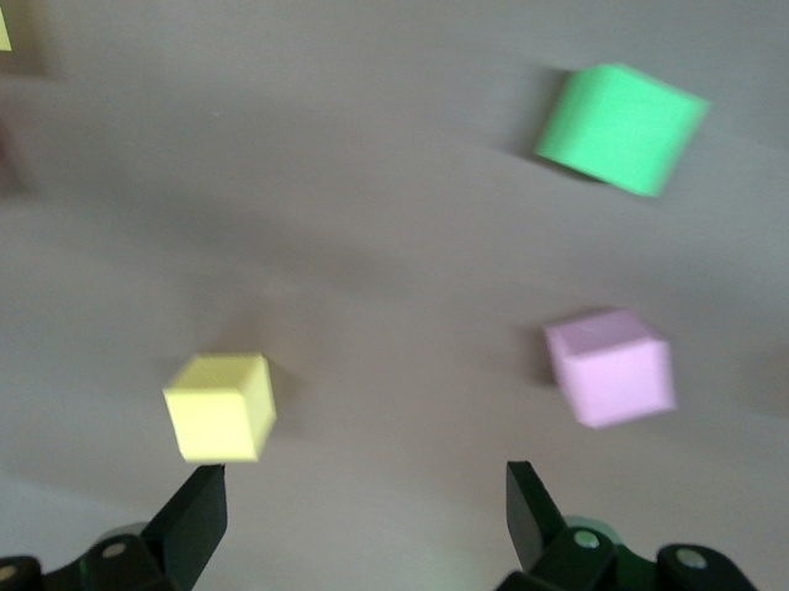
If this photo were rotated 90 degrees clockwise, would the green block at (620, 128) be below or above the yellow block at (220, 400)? below
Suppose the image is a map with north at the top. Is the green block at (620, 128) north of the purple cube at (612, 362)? yes
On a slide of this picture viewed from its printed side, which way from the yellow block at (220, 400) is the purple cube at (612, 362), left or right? right
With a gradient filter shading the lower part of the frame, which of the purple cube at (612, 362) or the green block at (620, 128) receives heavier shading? the purple cube
